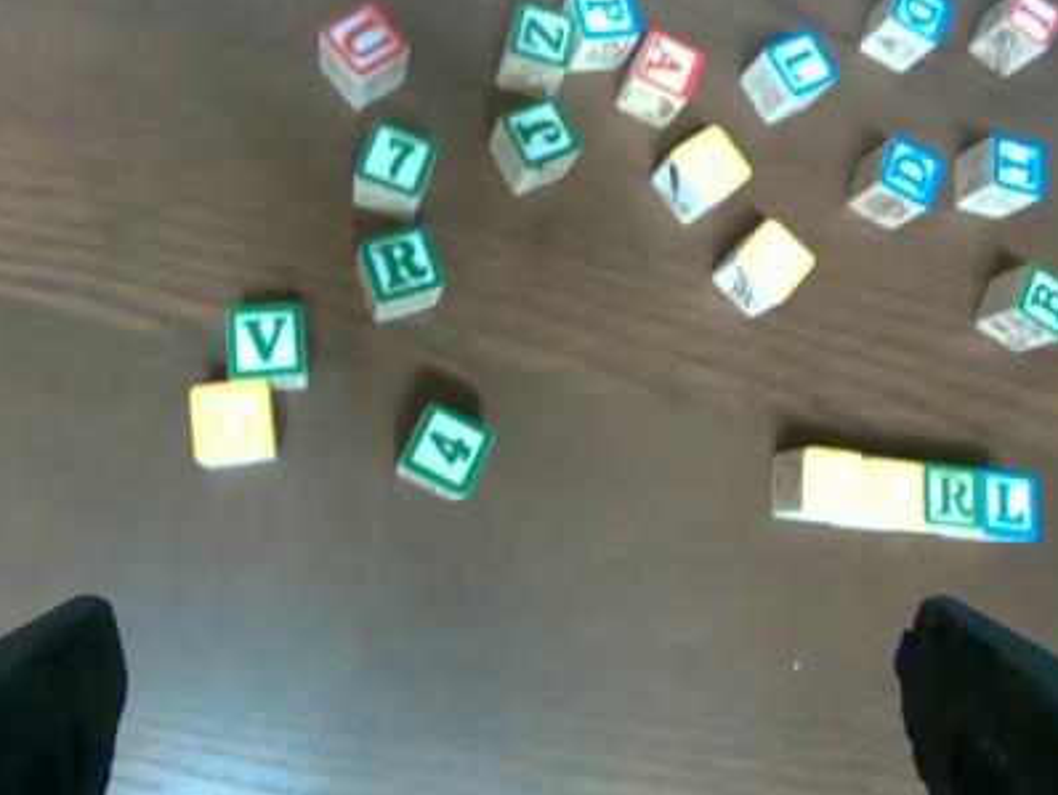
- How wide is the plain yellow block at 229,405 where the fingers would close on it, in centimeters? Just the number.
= 3.1
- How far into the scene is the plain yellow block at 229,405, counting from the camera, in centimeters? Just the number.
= 34.2
